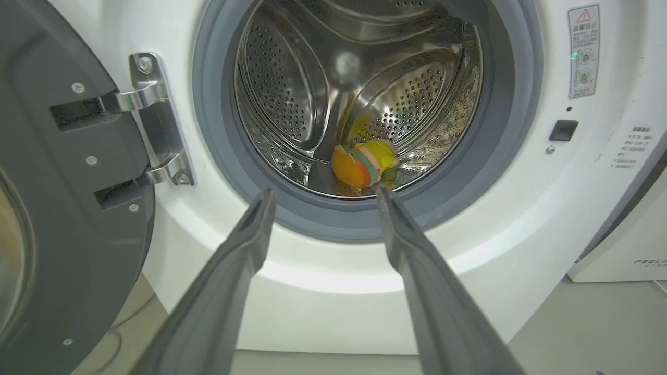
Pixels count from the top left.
I need the length of the plush toy located at (360, 163). 0.159 meters or so.
Order the washing machine located at (184, 103) and the plush toy located at (360, 163) by distance to the camera: which is closest? I'd say the washing machine.
